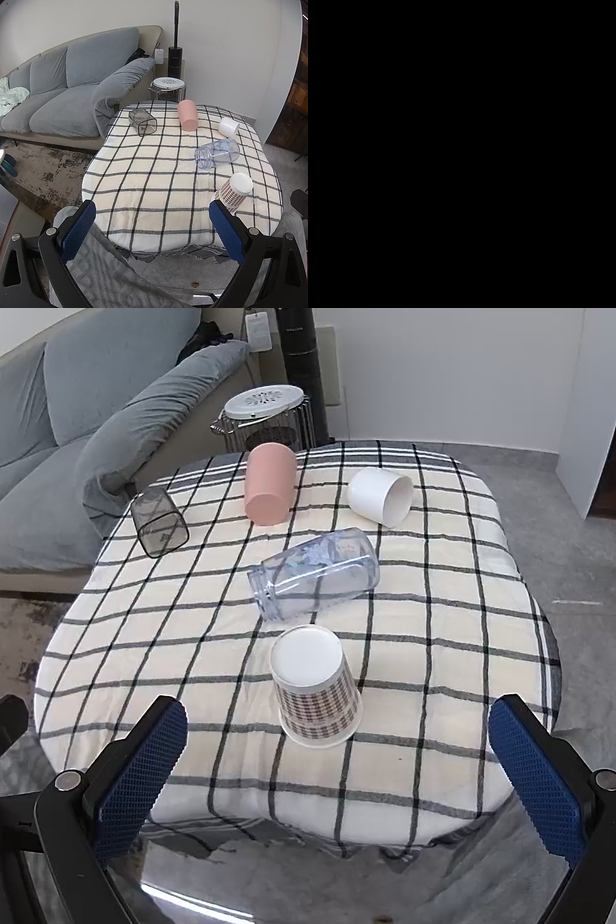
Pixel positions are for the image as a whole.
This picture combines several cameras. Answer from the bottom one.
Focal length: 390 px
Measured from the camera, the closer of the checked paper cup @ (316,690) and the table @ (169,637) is the checked paper cup.
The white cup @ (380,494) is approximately 9 cm in width.
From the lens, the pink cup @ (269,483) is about 49 cm away.
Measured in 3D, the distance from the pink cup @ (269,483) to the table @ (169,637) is 23 cm.
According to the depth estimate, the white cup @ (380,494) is 45 cm from the camera.
